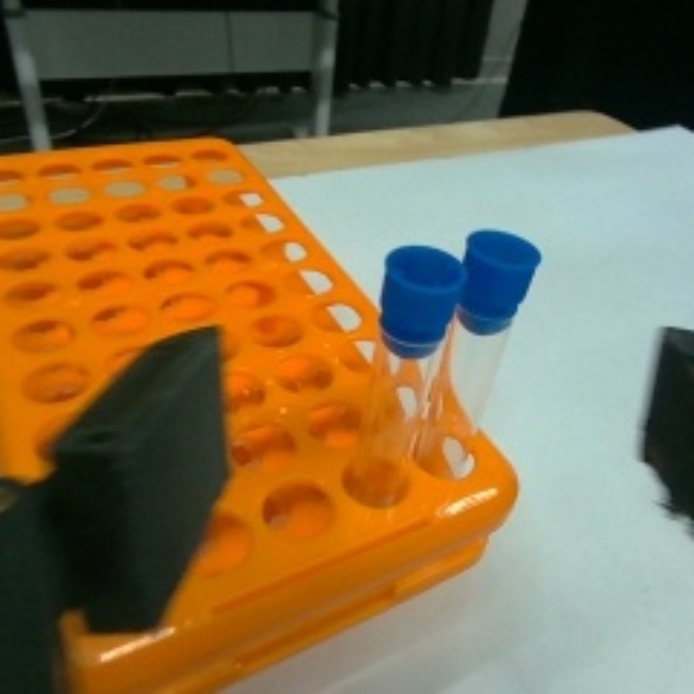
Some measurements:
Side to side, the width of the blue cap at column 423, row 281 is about 14 mm.
